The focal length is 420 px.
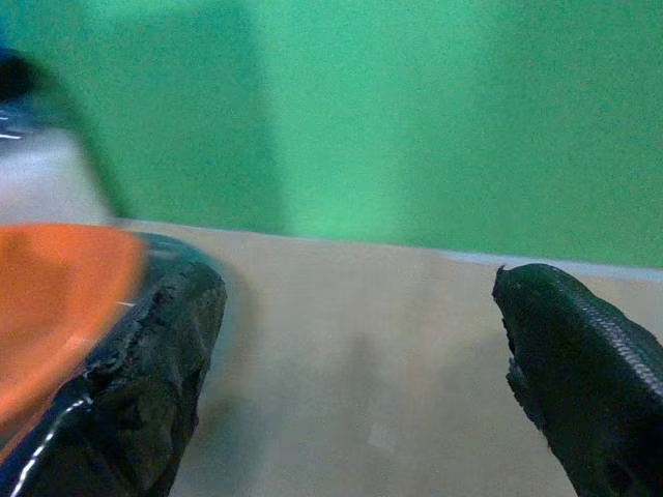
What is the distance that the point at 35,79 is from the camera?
1.085ft

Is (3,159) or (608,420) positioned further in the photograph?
(3,159)

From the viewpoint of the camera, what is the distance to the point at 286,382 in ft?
0.784

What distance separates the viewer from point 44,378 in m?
0.172

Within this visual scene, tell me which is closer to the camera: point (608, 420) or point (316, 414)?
point (608, 420)

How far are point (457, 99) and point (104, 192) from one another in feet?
1.071

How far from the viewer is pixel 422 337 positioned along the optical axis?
0.259 meters

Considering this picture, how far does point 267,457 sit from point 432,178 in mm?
203

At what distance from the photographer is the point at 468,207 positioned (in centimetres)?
29.9

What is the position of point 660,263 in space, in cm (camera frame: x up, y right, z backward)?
(-1.3, 22.1, -28.1)

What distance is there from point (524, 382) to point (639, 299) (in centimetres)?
24.7

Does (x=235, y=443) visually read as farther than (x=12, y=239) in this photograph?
No

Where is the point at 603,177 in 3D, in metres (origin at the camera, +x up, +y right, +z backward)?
(0.041, 0.169, -0.259)

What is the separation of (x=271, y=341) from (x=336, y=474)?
9.4 centimetres

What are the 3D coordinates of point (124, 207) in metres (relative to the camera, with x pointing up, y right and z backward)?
(0.035, -0.202, -0.406)

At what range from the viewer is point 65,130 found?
0.354 metres

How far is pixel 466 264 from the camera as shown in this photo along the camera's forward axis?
0.313 m

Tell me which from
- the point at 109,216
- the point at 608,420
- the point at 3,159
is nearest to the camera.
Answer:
the point at 608,420

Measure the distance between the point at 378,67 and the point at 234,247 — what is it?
0.616 ft

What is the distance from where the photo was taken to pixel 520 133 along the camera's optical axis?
0.259 metres

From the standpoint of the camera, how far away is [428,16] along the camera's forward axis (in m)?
0.236

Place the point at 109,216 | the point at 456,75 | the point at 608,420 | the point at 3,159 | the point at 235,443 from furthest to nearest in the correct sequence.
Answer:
the point at 109,216 → the point at 3,159 → the point at 456,75 → the point at 235,443 → the point at 608,420

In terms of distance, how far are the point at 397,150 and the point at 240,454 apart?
0.209m
